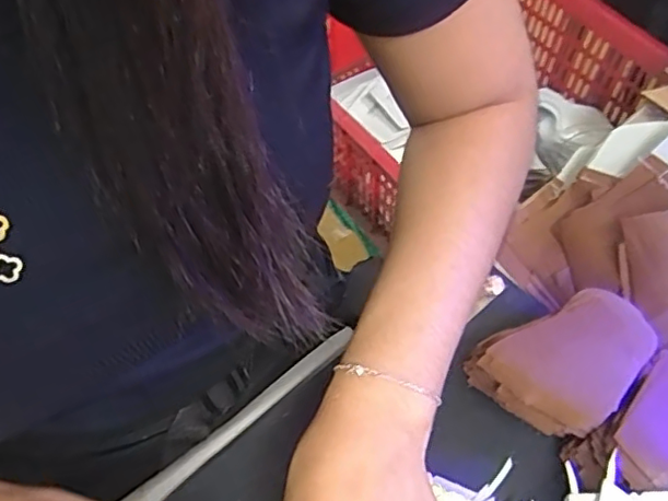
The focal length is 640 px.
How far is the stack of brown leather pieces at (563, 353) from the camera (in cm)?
35.8
